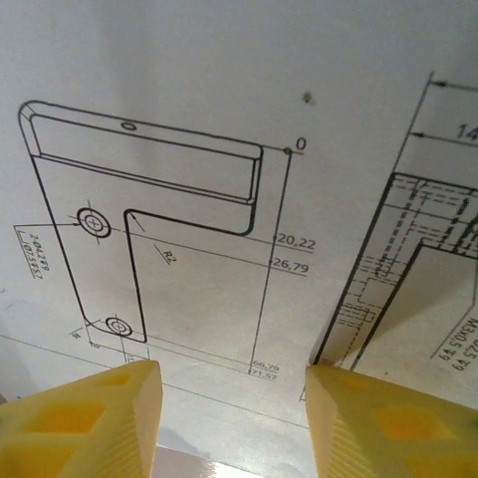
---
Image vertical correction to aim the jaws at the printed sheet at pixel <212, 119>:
up
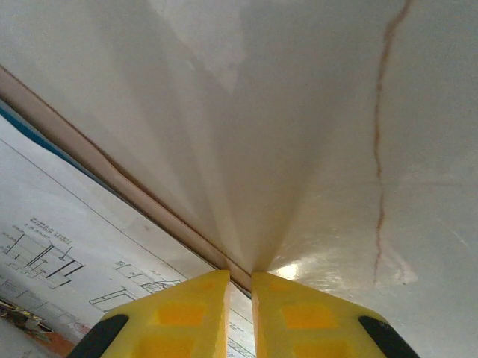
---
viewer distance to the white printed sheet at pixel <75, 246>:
11.0 cm
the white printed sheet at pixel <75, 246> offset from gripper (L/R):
left: 6.3 cm
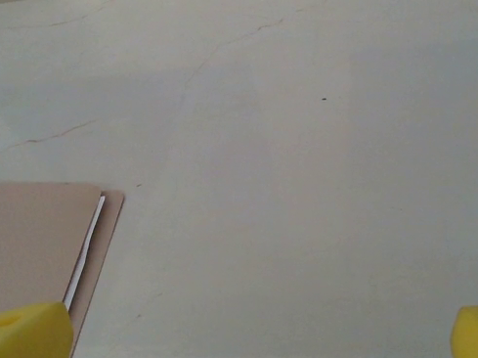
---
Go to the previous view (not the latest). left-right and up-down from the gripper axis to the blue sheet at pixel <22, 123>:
left: 5.6 cm and up: 5.2 cm
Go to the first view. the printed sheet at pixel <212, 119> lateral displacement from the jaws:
left: 0.4 cm
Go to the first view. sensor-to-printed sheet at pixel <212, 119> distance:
5.5 cm
